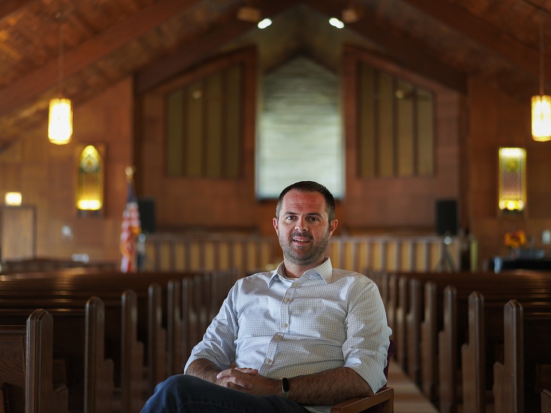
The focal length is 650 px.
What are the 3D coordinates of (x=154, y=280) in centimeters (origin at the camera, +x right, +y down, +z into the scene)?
(-104, 64, 565)

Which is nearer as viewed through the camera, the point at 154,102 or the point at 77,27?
the point at 77,27

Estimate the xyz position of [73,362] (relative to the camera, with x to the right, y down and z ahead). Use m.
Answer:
(-0.98, 0.76, 3.20)

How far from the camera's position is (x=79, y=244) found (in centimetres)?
1219

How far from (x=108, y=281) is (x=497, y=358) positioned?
3129 millimetres

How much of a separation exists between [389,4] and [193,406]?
10.5 meters

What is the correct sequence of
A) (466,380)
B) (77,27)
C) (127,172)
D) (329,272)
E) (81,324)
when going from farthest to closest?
1. (127,172)
2. (77,27)
3. (466,380)
4. (81,324)
5. (329,272)

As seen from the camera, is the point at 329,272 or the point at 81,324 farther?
the point at 81,324

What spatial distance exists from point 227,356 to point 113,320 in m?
1.34

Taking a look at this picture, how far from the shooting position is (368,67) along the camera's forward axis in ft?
44.6

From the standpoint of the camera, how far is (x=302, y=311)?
2.35m

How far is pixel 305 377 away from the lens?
2.15 meters

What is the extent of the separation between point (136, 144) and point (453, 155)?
6196mm

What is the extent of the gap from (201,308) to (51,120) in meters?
3.75

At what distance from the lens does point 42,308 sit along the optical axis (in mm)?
3335

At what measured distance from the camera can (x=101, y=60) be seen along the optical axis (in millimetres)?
10782

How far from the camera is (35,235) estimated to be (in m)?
12.2

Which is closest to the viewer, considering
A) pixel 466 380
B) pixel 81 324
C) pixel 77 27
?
pixel 81 324

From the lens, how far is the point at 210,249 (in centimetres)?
1102

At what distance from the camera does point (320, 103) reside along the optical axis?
1496cm

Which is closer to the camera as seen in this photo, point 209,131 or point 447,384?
point 447,384

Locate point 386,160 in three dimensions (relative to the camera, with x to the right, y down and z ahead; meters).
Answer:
(2.30, -0.95, 13.44)

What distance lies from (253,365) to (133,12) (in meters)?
9.03
